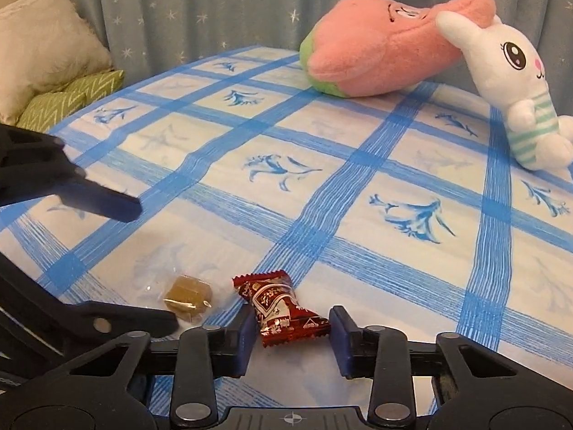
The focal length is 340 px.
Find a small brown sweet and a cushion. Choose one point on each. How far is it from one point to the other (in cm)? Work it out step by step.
Small brown sweet: at (188, 299), depth: about 16.8 cm
Cushion: at (28, 49), depth: about 65.7 cm
Gap in the image plane: about 90.2 cm
Depth gap = 65.7 - 16.8 = 48.9 cm
Distance = sqrt(gap in the image plane^2 + depth gap^2) = sqrt(90.2^2 + 48.9^2) = 102.6 cm
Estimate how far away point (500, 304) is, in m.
0.178
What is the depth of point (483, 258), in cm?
20.5
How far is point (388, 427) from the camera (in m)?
0.055
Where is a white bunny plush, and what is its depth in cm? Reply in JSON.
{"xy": [504, 63], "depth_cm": 24.1}
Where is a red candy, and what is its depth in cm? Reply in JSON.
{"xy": [284, 320], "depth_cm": 14.6}
